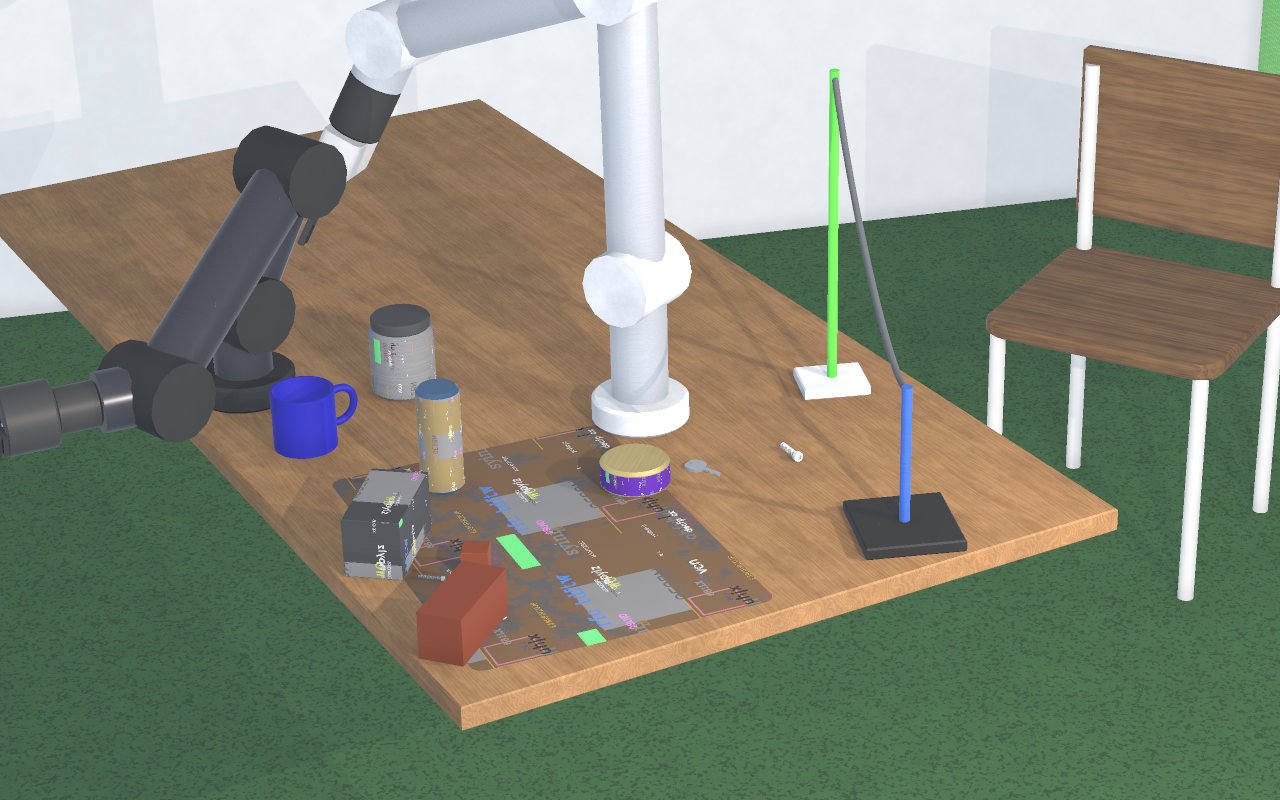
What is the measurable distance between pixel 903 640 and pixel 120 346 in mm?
1892

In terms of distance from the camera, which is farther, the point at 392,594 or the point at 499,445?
the point at 499,445

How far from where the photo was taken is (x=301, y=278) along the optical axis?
3.959 m

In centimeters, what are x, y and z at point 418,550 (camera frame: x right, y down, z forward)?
(-25.7, 17.4, 321.6)

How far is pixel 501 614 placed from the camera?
306.4cm

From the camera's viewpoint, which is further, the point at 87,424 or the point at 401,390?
the point at 401,390

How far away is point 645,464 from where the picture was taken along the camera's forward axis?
3.327 m

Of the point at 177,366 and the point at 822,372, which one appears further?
the point at 822,372

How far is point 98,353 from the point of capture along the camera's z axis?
5.994 meters

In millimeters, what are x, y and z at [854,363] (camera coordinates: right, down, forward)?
(280, -48, 3622)

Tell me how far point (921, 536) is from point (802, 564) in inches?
5.64

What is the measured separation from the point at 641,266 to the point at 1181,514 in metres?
2.136

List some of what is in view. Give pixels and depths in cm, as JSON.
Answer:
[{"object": "jar", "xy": [400, 350], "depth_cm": 354.5}, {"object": "box", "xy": [386, 524], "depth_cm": 312.7}]

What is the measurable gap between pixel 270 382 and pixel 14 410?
1.326 feet

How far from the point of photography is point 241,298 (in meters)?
3.431

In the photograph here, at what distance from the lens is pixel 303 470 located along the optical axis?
3.411 metres

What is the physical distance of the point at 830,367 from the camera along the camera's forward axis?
3.578 meters

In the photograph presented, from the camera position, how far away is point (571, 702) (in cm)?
466.6
